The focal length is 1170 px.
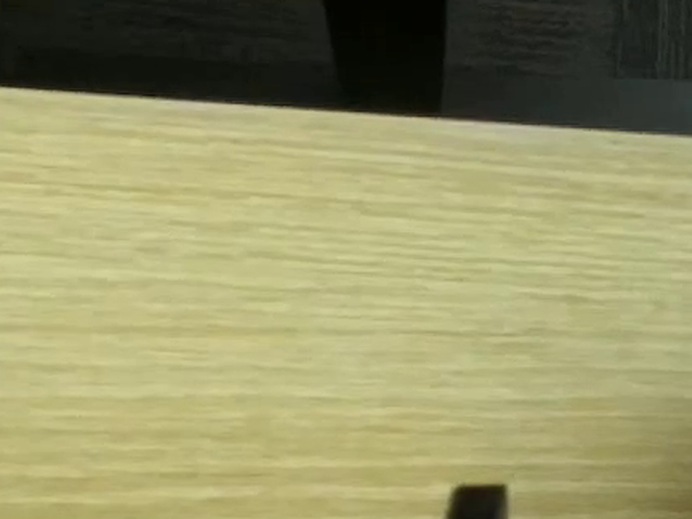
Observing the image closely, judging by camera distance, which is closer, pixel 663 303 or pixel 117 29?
pixel 663 303

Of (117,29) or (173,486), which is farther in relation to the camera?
(117,29)

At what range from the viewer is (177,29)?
114.0 centimetres

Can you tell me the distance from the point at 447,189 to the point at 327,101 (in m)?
0.852

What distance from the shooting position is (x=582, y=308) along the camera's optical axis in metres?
0.258

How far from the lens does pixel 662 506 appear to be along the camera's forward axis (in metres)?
0.246

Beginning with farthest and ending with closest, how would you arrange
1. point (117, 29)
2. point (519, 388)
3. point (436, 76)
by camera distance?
point (117, 29)
point (436, 76)
point (519, 388)

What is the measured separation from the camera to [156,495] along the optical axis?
0.255 m

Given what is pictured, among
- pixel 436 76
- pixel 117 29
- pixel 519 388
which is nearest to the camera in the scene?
pixel 519 388

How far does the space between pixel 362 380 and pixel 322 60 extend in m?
0.890

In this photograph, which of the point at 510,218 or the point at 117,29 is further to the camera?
the point at 117,29

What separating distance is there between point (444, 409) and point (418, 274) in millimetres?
30

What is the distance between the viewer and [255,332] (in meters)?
0.261

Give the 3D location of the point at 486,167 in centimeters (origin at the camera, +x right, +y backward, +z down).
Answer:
(3.1, -26.7, -2.1)

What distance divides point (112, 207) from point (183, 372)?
0.038 meters

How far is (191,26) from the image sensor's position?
44.86 inches

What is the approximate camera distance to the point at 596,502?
0.813 ft

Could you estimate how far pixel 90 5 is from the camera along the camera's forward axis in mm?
1152

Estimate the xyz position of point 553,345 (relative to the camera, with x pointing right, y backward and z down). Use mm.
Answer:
(45, -256, 18)

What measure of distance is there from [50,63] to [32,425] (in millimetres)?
923

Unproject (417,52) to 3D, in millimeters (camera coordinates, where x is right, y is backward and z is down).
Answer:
(54, -883, -150)

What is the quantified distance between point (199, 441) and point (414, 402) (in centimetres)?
4.5

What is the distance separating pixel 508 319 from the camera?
258 millimetres
